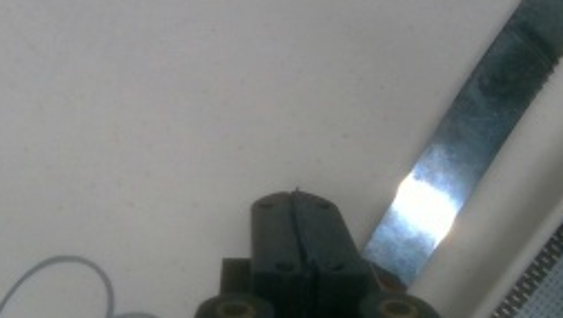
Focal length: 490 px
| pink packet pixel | no pink packet in view |
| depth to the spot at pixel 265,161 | 120 millimetres |
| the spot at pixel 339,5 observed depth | 129 millimetres |
